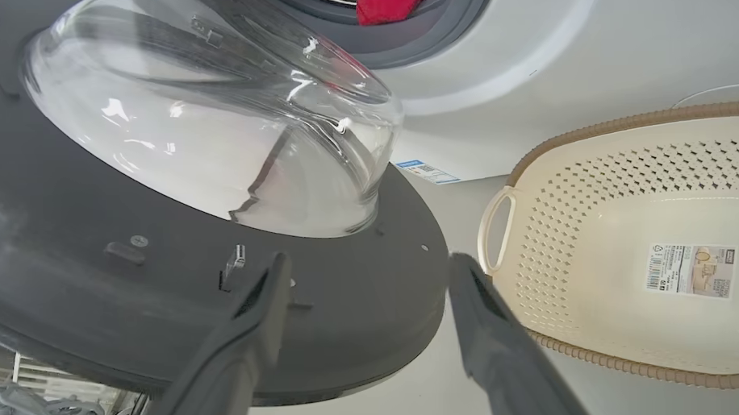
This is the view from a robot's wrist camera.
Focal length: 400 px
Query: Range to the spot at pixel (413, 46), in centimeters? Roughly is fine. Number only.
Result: 45
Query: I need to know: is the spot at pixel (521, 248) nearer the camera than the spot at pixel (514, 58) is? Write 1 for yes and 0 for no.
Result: 0
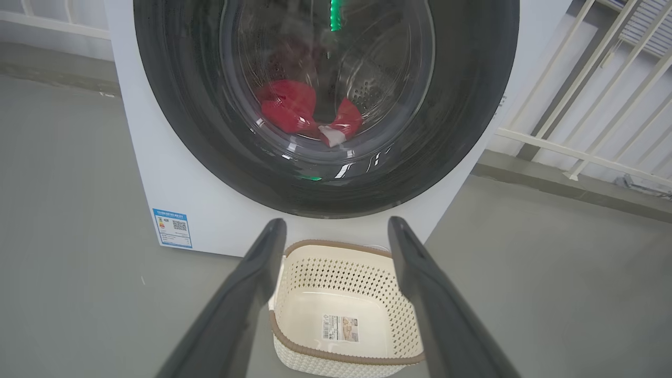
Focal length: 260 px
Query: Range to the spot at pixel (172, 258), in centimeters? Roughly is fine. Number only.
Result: 60
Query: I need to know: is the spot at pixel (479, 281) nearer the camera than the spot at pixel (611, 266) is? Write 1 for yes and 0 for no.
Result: 1
